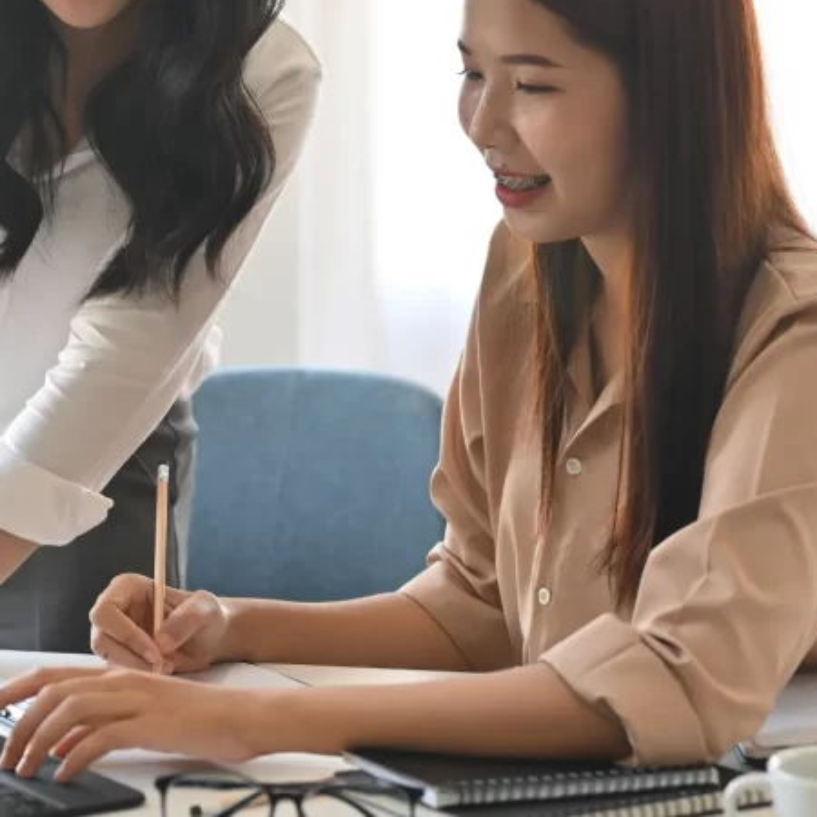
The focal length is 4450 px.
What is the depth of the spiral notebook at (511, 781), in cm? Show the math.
Endpoints: (354, 764), (721, 783)
Physical span ≈ 20.2 cm
Span in pixels = √((721 - 354)² + (783 - 764)²) = 367 px
Depth = focal length × physical span / span in pixels = 4450 × 20.2 / 367 = 244.9 cm
